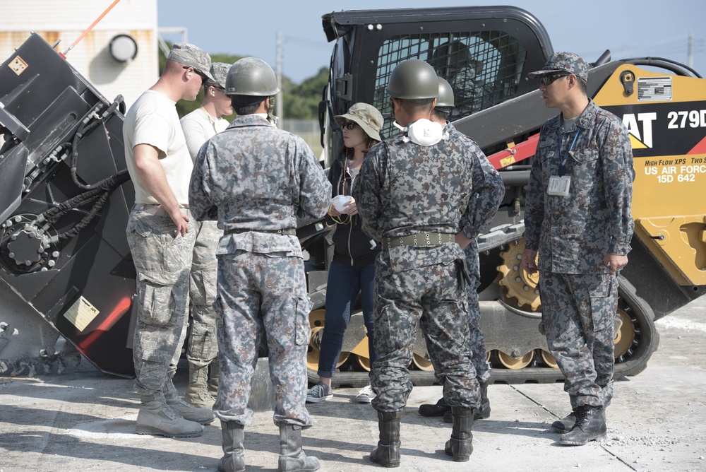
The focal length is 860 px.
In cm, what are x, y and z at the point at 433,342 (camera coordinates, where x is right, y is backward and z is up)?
(37, -400, -49)

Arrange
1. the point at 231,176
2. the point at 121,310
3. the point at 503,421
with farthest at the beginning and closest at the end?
the point at 121,310 → the point at 503,421 → the point at 231,176

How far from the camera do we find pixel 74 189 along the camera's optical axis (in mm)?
5535

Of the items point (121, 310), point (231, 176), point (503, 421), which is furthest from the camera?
point (121, 310)

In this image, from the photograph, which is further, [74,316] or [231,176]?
[74,316]

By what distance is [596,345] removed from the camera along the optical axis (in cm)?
440

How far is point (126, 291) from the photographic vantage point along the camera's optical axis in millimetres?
5586

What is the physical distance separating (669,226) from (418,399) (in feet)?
6.54

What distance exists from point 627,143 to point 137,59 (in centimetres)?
1400

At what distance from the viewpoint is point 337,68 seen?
20.2 feet

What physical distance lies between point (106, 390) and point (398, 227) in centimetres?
259

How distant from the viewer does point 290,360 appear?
12.6 feet

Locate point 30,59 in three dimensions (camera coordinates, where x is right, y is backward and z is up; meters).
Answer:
(-2.05, -5.46, 1.12)

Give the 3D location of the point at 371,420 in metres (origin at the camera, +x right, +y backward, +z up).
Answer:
(0.10, -4.83, -1.03)

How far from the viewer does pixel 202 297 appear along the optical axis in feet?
16.8

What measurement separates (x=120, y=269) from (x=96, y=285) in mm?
188

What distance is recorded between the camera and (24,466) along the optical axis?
4.06m

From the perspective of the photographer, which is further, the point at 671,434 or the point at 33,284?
the point at 33,284

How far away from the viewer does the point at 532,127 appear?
5.64 meters

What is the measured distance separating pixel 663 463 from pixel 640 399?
1186mm

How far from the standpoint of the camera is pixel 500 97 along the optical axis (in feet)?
19.0

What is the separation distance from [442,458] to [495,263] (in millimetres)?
2025
